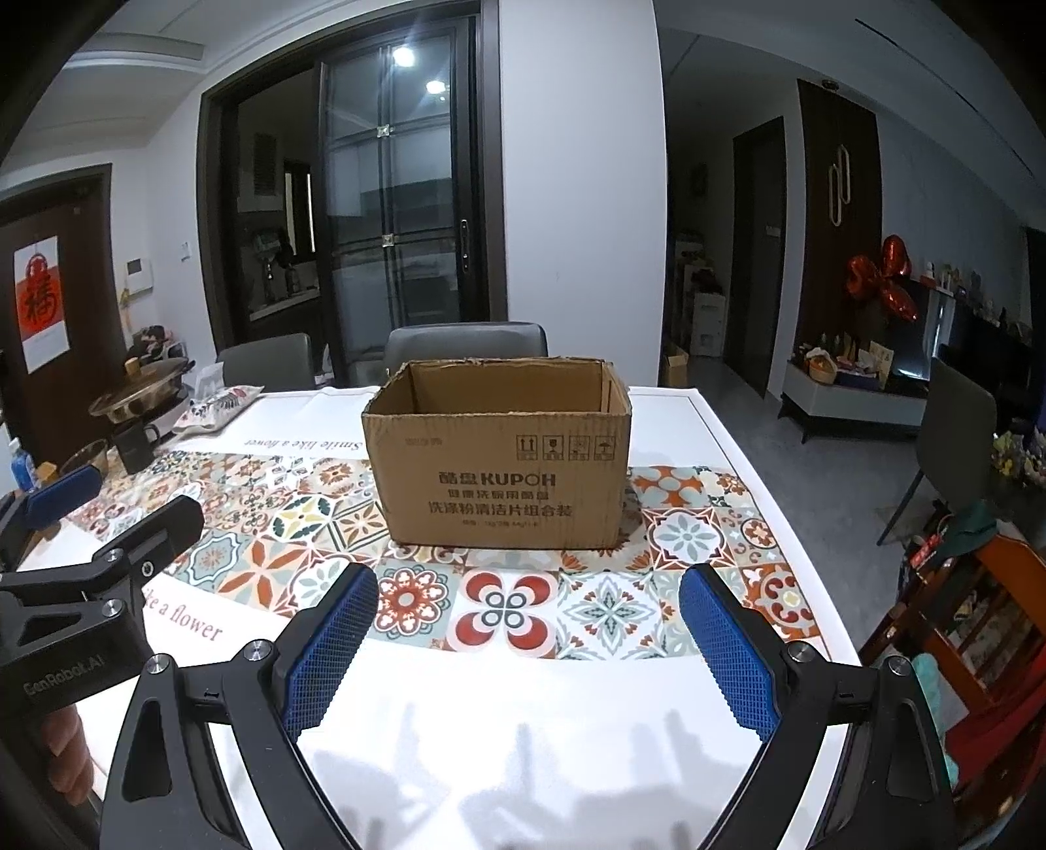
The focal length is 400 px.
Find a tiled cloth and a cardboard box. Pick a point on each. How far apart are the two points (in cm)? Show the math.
Tiled cloth: at (285, 524), depth ≈ 43.3 cm
Cardboard box: at (484, 452), depth ≈ 34.1 cm
Difference in the image plane ≈ 28.3 cm
Depth difference = 43.3 - 34.1 = 9.2 cm
Total distance = √(difference in the image plane² + depth difference²) = √(28.3² + 9.2²) = 29.8 cm
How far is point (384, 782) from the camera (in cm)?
19.3
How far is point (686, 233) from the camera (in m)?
3.441
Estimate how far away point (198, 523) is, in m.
0.113
